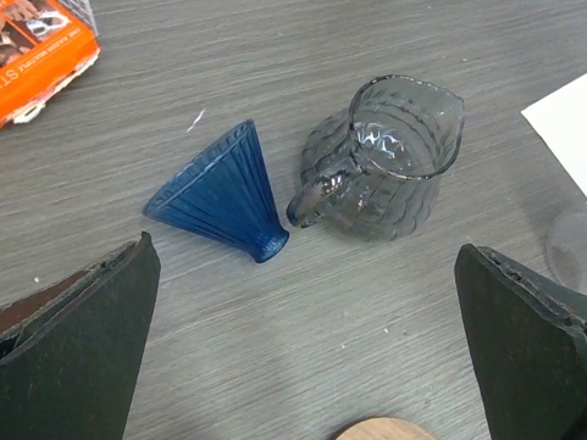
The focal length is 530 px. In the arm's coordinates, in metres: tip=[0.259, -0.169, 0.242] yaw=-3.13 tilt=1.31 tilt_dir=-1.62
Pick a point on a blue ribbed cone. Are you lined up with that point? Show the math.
Blue ribbed cone: at (215, 201)
Spot straight below the gripper: (241, 358)
Error right in the image ≈ -0.026 m
Error up in the image ≈ 0.089 m
Image right, in the arm's axes = (cos(yaw), sin(yaw)) = (cos(-3.13), sin(-3.13)) = (-1.000, -0.012)
Image up, in the arm's axes = (-sin(yaw), cos(yaw)) = (0.012, -1.000)
Move = error right × image right + error up × image up = -0.026 × (-1.000, -0.012) + 0.089 × (0.012, -1.000) = (0.027, -0.089) m
Target = tip + move = (0.259, -0.169) + (0.027, -0.089) = (0.286, -0.258) m
Distance to move = √(0.027² + (-0.089)²) = 0.093 m
Lined up (within 0.02 m)? 0.093 ≥ 0.02, so no
